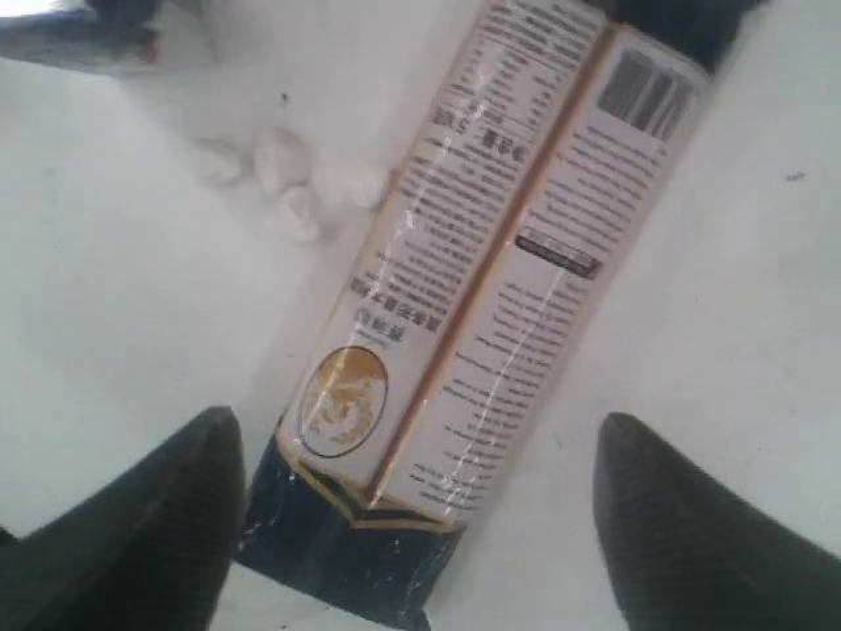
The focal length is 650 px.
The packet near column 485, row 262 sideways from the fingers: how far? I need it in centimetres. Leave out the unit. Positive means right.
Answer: 2.6
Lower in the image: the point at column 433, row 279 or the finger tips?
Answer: the finger tips
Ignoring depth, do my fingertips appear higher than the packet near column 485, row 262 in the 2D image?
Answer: no
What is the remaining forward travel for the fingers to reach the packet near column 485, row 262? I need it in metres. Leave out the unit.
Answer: 0.122
